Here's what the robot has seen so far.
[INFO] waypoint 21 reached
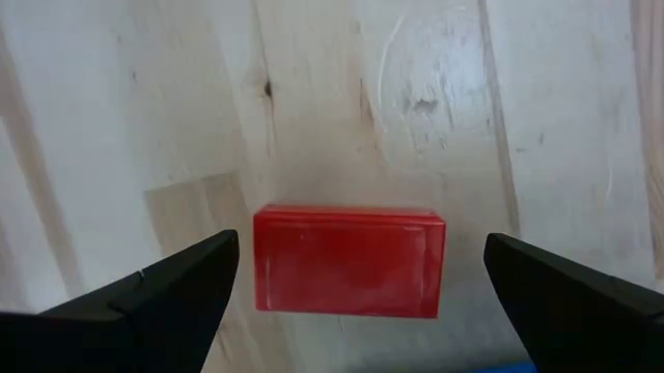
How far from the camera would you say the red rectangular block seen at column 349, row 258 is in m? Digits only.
0.11
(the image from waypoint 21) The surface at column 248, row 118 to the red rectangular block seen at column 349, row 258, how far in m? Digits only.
0.06
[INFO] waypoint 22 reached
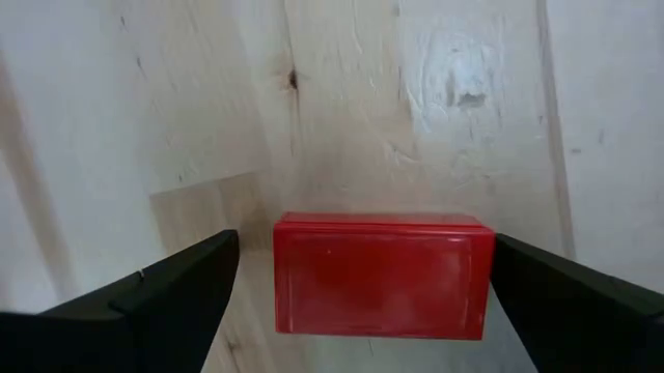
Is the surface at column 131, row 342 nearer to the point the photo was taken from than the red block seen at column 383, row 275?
Yes.
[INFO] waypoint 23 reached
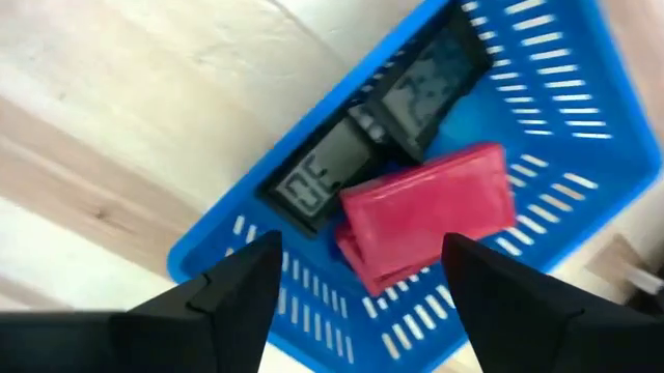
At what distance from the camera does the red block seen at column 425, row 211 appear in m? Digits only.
0.13
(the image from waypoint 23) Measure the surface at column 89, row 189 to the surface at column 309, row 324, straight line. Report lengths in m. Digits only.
0.11
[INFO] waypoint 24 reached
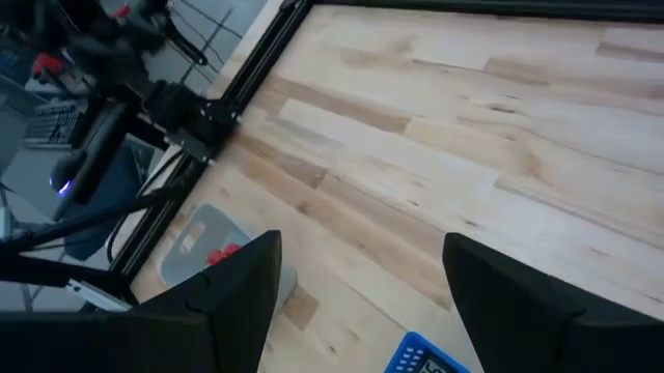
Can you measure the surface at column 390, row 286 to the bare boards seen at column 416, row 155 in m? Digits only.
0.18
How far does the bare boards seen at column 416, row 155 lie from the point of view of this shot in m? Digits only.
0.48
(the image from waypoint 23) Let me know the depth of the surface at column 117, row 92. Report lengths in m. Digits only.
0.14
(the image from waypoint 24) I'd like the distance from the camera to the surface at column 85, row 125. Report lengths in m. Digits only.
0.98
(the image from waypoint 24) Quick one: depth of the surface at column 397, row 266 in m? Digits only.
0.43
